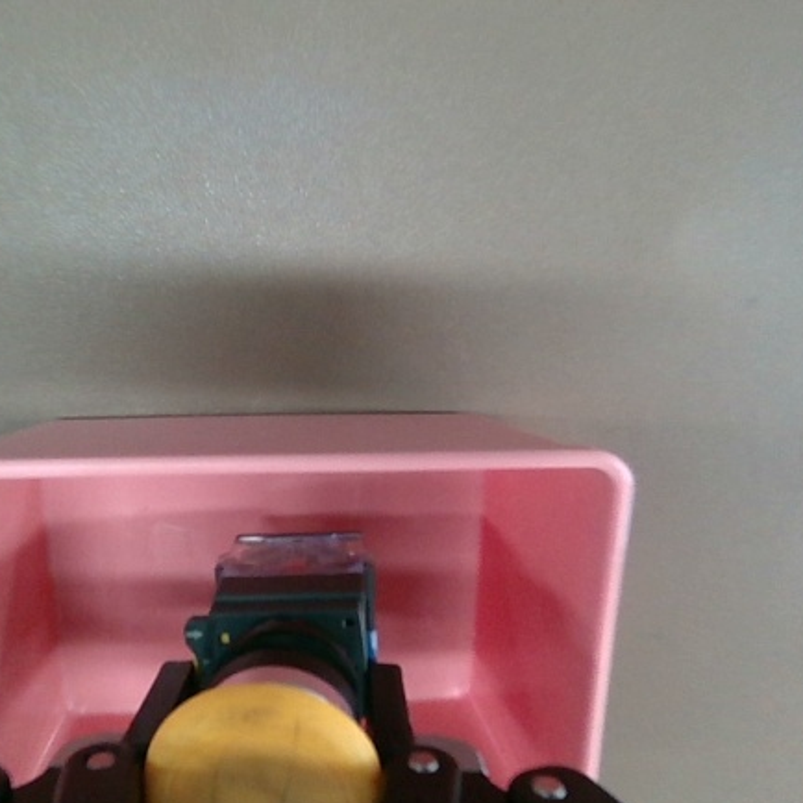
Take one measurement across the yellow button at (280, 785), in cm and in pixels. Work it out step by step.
True size ≈ 3.8 cm
Edges: (147, 785), (378, 785)
Size in the image = 378 - 147 = 231 px
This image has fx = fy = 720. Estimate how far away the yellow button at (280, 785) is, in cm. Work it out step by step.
Distance from the camera = focal length · true size / size in the image = 720 · 3.8 / 231 = 11.8 cm
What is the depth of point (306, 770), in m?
0.115
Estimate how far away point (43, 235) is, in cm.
18.4
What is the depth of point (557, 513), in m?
0.167
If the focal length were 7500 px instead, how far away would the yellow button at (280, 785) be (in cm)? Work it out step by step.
Distance from the camera = focal length · true size / size in the image = 7500 · 3.8 / 231 = 123.4 cm
